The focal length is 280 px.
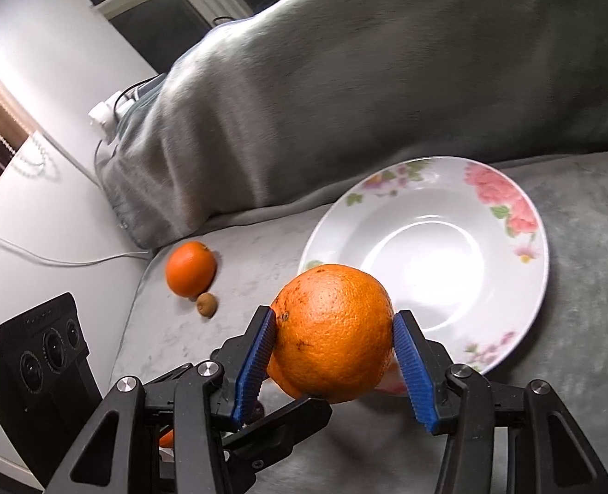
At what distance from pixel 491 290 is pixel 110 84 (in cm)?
73.9

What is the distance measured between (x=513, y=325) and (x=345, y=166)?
204 mm

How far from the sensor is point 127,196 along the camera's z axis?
0.426 m

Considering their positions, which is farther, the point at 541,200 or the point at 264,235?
the point at 264,235

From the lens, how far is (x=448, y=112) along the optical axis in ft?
0.599

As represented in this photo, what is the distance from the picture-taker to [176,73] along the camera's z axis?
0.238m

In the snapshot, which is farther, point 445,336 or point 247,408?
point 445,336

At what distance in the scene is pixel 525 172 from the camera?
0.573ft

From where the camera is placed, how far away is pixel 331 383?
10.5cm

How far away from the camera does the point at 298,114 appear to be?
216mm

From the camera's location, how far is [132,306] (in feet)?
1.601

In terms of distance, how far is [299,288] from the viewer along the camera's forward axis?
12.6cm

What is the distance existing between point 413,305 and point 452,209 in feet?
0.255

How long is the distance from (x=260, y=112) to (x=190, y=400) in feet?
0.723

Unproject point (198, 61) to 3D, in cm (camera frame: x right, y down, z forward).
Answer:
(-10.2, -16.8, 20.8)

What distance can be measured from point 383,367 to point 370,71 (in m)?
0.189

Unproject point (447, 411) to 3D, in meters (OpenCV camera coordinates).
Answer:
(0.037, 0.044, 0.059)

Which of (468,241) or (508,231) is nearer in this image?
(508,231)

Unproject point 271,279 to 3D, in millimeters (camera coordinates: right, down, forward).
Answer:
(-33, 33, 287)

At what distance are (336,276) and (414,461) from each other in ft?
0.408

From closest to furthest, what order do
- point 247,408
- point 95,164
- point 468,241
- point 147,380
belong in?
1. point 247,408
2. point 468,241
3. point 147,380
4. point 95,164

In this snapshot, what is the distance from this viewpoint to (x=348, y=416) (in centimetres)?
16.6

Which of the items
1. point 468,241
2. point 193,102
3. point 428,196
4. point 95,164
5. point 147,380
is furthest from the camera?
point 95,164
